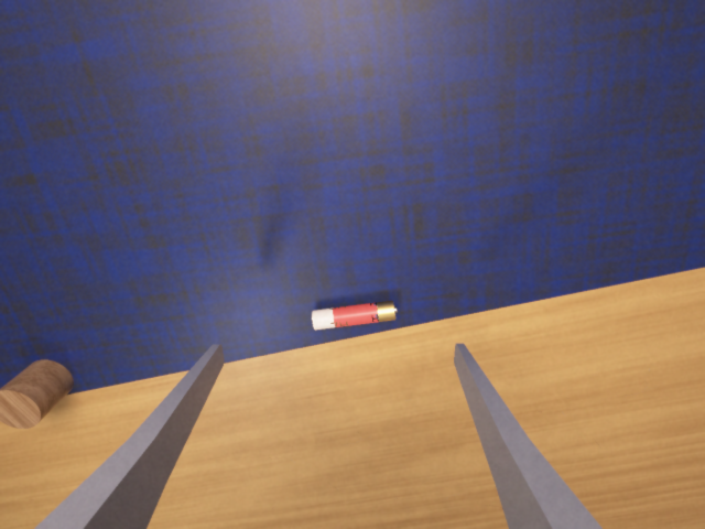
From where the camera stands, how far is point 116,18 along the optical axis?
0.525ft

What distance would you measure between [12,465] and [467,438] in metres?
0.302

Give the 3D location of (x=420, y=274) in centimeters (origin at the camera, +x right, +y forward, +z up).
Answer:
(3.6, 20.3, -0.6)

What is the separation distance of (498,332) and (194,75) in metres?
0.199

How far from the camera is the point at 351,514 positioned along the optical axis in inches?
10.78

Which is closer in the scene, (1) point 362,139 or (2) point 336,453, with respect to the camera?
(1) point 362,139

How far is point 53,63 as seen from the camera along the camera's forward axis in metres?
0.166

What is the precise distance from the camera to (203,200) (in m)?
0.189

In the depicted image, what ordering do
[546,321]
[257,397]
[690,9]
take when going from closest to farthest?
[690,9], [546,321], [257,397]

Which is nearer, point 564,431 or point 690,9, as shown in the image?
point 690,9

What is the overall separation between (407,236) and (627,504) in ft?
0.839

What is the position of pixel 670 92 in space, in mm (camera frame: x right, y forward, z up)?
(140, 170, 76)

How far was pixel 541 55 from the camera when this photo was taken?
164 mm

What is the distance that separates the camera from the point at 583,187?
0.609ft

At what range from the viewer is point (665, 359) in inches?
8.77

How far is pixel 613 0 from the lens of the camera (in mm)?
157

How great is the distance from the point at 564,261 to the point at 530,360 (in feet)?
0.204
